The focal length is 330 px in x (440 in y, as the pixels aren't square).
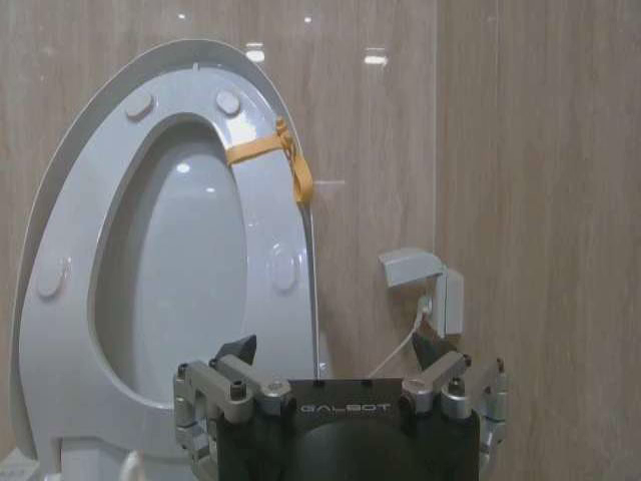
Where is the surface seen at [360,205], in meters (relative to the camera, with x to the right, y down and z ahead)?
(0.080, -0.063, 0.715)

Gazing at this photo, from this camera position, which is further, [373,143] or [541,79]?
[373,143]

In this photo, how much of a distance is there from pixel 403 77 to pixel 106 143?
58.6 cm

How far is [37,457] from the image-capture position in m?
0.431

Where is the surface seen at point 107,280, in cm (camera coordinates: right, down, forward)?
(-30.5, 3.9, 45.4)

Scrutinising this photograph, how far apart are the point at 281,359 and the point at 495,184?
399mm

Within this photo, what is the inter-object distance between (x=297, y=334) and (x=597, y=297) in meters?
0.326

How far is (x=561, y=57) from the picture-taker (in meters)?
0.396

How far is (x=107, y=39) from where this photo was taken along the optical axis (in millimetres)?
735

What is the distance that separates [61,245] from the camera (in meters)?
0.422

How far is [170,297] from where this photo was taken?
1.570 ft

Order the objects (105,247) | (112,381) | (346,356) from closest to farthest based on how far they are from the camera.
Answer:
(112,381)
(105,247)
(346,356)

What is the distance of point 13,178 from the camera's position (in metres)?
0.721

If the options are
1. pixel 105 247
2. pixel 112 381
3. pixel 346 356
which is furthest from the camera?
pixel 346 356

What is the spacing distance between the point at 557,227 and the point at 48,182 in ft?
2.271

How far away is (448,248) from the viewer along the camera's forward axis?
685 millimetres

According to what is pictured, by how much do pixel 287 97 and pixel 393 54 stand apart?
249 millimetres

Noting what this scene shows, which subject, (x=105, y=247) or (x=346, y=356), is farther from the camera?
(x=346, y=356)

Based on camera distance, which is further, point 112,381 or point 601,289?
point 112,381

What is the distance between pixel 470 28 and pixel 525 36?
0.625 feet

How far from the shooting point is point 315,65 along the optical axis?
72.6 cm

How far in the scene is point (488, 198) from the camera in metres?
0.547

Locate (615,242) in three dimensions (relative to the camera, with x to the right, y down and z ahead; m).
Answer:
(0.288, -0.001, 0.317)
